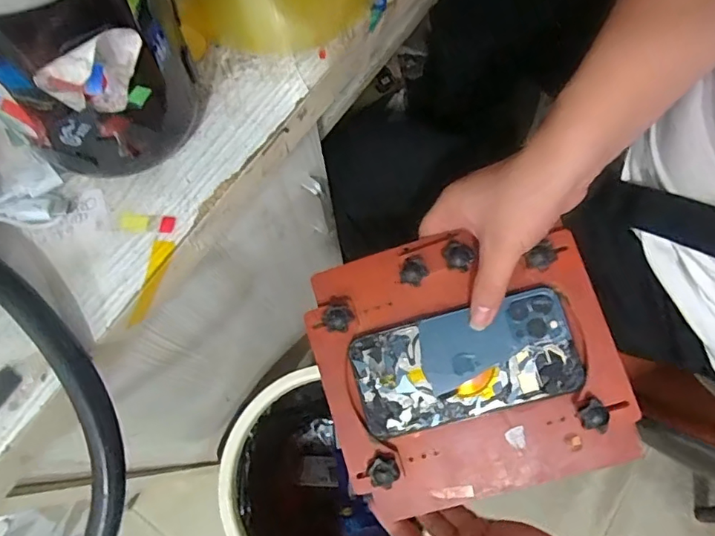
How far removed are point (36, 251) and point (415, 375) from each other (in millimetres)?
257

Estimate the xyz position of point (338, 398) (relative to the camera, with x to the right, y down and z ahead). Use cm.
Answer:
(-1.4, 9.9, 39.1)

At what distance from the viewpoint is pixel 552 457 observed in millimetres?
370

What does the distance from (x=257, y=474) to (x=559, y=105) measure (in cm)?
69.3

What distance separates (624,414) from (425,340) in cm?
14.6

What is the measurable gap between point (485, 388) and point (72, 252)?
280mm

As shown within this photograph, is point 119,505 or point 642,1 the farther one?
point 642,1

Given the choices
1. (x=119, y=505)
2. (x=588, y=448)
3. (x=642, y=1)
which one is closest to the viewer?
(x=119, y=505)

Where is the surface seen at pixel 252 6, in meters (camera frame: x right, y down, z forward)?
(-0.048, -0.120, 0.237)

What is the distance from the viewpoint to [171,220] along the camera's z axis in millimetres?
233

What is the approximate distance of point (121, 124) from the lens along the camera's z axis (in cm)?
19.7

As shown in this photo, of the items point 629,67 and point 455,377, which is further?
point 455,377

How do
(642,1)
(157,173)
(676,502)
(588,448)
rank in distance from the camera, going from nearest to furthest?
(157,173), (642,1), (588,448), (676,502)

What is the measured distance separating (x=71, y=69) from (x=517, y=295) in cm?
30.9

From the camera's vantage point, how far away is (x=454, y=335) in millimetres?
381

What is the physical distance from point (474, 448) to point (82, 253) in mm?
294

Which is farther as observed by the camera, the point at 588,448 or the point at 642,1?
the point at 588,448

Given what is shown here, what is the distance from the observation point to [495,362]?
1.229ft

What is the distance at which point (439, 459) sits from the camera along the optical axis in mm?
383

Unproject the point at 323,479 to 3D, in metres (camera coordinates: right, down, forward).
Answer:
(-0.054, 0.337, 0.820)

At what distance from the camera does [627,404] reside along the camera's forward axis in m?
0.357

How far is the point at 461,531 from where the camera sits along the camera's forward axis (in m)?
0.412

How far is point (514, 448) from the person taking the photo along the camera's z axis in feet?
1.230
